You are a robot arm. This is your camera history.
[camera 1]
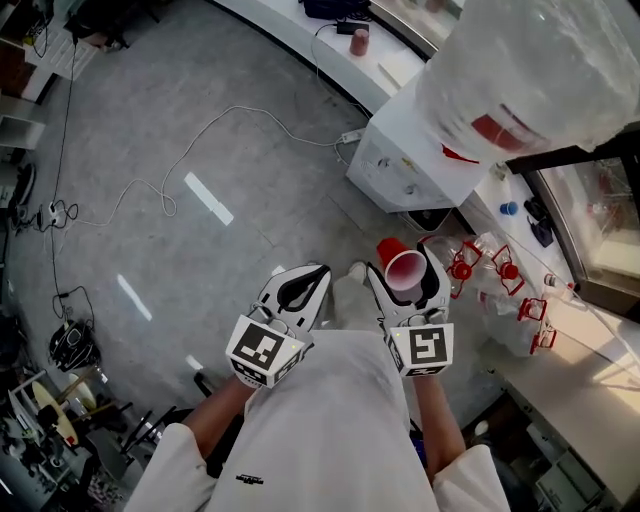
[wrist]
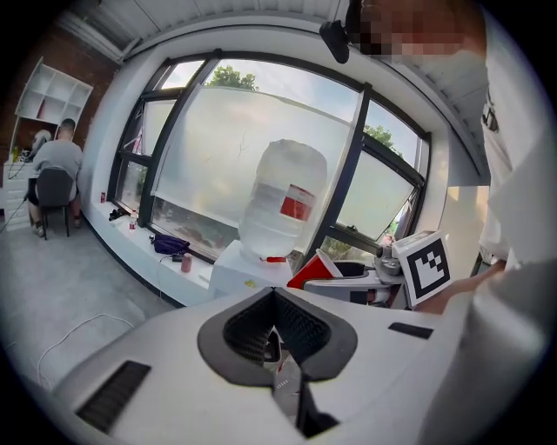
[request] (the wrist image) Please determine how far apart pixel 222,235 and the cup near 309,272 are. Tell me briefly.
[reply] 1089mm or so.
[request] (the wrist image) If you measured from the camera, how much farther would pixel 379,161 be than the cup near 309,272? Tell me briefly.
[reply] Roughly 771mm.
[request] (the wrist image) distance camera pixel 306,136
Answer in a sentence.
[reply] Pixel 306,136 sits about 968mm away.
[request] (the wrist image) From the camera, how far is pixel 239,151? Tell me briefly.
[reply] About 1001mm from the camera.
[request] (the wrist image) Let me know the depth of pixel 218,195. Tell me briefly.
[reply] Estimated at 1055mm.
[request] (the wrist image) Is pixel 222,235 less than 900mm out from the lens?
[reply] No
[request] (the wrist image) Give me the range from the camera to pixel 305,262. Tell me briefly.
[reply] 1002mm from the camera.
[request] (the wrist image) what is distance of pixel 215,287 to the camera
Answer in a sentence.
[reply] Pixel 215,287 sits about 414mm away.
